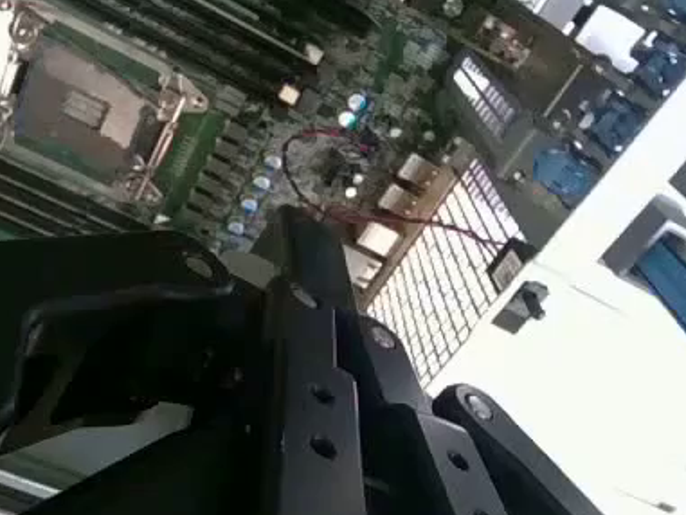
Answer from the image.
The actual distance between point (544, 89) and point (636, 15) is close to 1.4 in.
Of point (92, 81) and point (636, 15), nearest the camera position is point (636, 15).
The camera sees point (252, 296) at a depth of 4.7 in.
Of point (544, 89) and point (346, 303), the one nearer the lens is point (346, 303).
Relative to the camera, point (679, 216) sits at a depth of 14.9 in.
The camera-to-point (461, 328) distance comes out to 9.6 in.
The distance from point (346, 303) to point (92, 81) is 9.8 in.
